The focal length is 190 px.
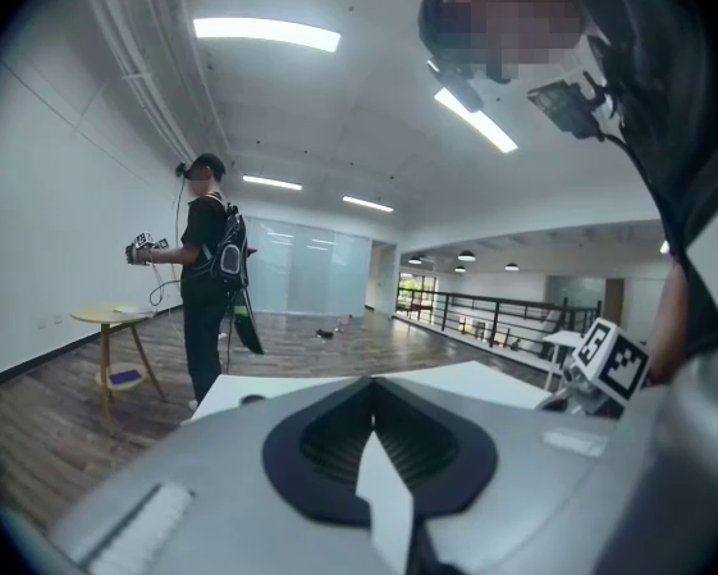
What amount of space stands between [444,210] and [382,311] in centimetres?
319.0

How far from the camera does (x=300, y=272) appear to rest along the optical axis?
14.845ft

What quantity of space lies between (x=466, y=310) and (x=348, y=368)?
300.0 cm

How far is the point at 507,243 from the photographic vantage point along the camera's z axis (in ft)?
11.82

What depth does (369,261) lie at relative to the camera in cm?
513.2

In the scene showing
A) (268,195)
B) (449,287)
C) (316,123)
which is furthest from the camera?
(449,287)

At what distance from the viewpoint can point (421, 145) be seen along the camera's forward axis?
112.93 inches

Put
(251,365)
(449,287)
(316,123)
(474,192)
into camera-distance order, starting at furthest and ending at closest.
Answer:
(449,287)
(474,192)
(316,123)
(251,365)

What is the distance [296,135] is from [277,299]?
3416mm

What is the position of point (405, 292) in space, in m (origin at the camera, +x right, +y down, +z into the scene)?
(1.259, 0.140, 5.202)

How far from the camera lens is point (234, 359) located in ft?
6.10

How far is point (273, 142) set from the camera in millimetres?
3066

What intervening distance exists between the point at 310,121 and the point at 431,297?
445.4 cm

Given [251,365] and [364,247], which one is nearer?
[251,365]

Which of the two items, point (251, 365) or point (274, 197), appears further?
point (274, 197)

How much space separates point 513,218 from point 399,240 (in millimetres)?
3170

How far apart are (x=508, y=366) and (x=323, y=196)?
515.4cm

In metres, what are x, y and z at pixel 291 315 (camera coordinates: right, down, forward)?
(-1.584, 0.655, 4.395)

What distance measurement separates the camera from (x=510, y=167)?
8.162ft

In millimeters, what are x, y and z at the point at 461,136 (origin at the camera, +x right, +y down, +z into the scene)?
(1603, -2436, 2408)

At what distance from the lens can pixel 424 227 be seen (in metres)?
4.60

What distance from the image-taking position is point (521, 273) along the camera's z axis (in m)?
3.52

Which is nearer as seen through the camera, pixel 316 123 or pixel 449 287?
pixel 316 123
